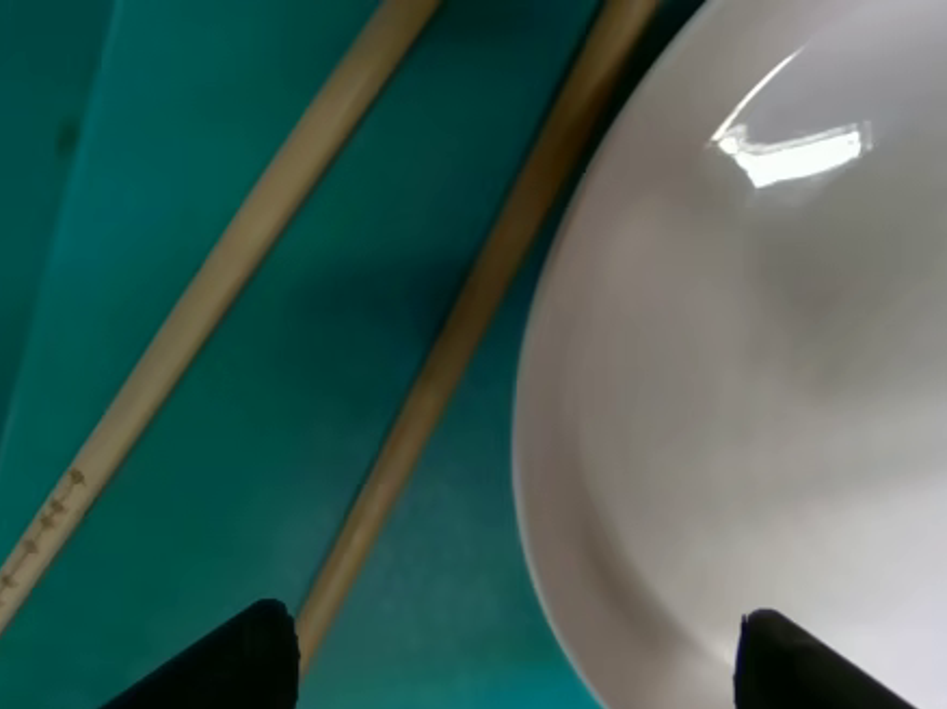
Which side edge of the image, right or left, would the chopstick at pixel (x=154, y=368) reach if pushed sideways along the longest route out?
Right
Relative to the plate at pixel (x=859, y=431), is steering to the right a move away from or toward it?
Toward
